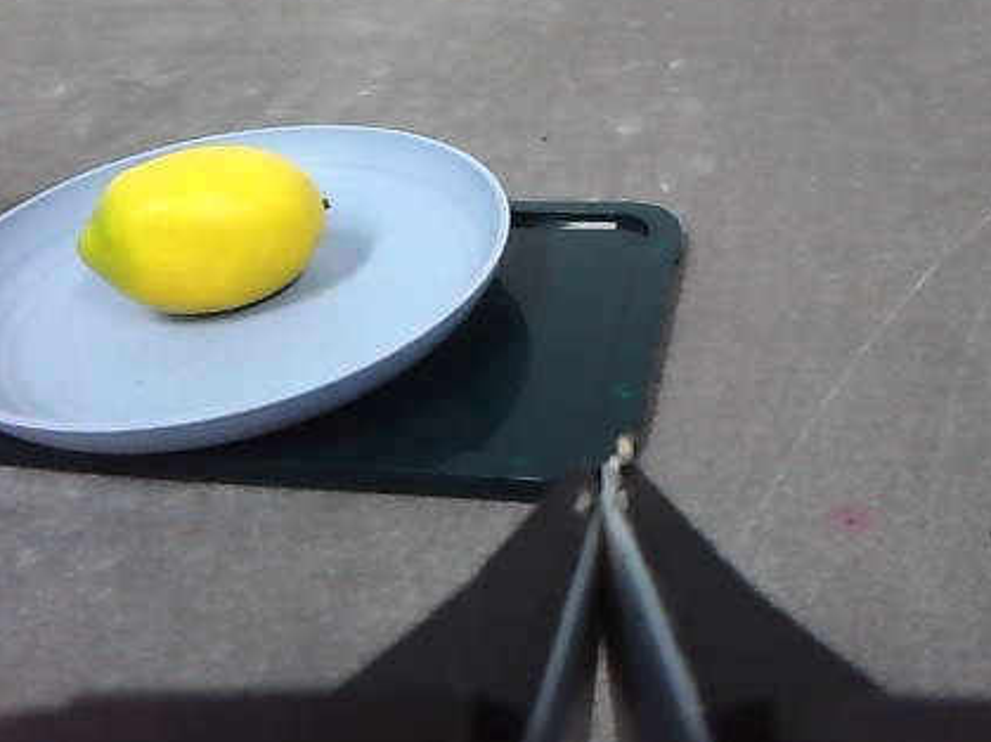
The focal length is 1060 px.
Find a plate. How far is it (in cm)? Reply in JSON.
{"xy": [20, 334], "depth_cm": 36.4}
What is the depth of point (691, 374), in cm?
34.4
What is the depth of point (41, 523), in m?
0.309
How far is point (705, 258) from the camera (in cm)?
40.3
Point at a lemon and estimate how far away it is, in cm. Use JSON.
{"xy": [209, 228], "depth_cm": 34.2}
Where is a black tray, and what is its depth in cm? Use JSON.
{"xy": [533, 386], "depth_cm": 33.8}
